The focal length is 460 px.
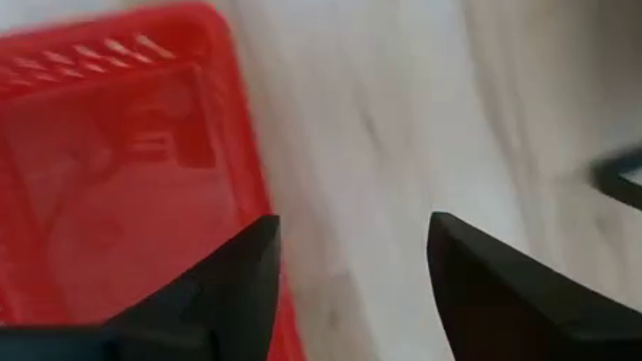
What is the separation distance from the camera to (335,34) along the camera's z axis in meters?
0.16

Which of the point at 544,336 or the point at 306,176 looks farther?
the point at 306,176

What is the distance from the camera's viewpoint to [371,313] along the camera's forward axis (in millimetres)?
204

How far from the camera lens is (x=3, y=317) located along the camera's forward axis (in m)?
0.17

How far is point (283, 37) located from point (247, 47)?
0.043 ft

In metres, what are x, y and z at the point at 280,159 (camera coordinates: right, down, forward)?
(-0.015, -0.008, 0.174)

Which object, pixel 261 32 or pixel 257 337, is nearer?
pixel 257 337

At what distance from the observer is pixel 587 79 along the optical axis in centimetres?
18.9

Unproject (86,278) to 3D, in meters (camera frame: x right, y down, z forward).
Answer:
(-0.090, 0.038, 0.176)

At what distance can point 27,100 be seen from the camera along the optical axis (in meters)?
0.15

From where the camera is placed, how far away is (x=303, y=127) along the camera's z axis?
172 millimetres

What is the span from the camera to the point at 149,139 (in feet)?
0.55

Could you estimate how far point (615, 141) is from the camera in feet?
0.66

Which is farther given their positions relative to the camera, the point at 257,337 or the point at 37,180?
the point at 37,180

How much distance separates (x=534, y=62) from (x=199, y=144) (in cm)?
13.5

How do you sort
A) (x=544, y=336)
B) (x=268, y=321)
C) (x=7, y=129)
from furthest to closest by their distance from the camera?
1. (x=7, y=129)
2. (x=268, y=321)
3. (x=544, y=336)

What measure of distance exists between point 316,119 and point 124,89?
0.07 metres

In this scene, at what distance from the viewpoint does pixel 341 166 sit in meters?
0.18

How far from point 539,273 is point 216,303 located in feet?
0.17

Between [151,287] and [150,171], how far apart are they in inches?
1.88

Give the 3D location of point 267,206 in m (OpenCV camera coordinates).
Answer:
(-0.020, 0.009, 0.174)

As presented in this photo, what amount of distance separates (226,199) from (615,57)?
16.8 cm

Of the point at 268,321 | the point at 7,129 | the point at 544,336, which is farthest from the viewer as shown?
the point at 7,129
